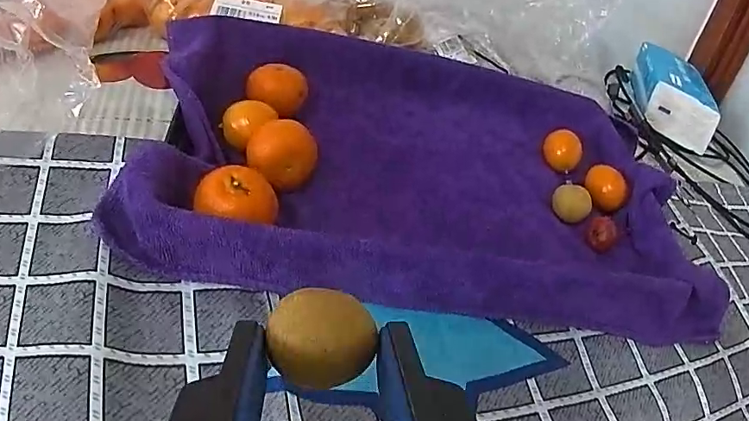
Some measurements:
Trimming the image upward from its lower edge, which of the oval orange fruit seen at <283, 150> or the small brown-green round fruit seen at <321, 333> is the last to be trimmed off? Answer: The oval orange fruit.
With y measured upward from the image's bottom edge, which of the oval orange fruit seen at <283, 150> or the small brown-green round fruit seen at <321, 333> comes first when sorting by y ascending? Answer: The small brown-green round fruit.
